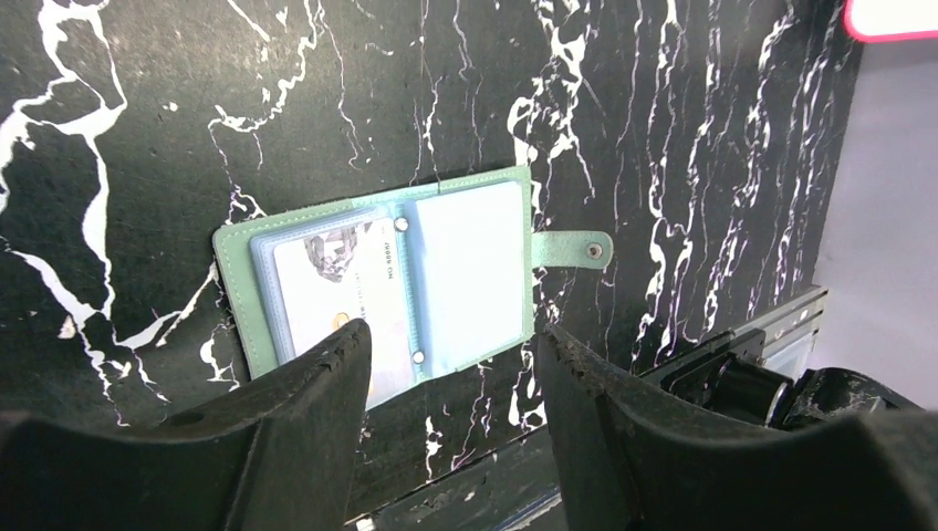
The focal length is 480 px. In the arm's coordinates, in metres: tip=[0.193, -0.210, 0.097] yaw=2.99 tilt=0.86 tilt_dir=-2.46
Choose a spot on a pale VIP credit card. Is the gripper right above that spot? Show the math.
Pale VIP credit card: at (336, 264)
Going straight down, the gripper lands at: (350, 273)
Gap right in the picture ≈ -0.006 m
Gap up in the picture ≈ 0.005 m
Picture right, in the arm's axes = (cos(yaw), sin(yaw)) = (cos(2.99), sin(2.99)) = (-0.989, 0.151)
Picture up, in the arm's axes = (-sin(yaw), cos(yaw)) = (-0.151, -0.989)
Move = gap right · picture right + gap up · picture up = -0.006 · (-0.989, 0.151) + 0.005 · (-0.151, -0.989) = (0.005, -0.006) m
Goal = tip + move = (0.193, -0.210) + (0.005, -0.006) = (0.198, -0.216) m
Distance to move = √(0.005² + (-0.006)²) = 0.008 m
Lined up (within 0.02 m)? 0.008 < 0.02, so yes
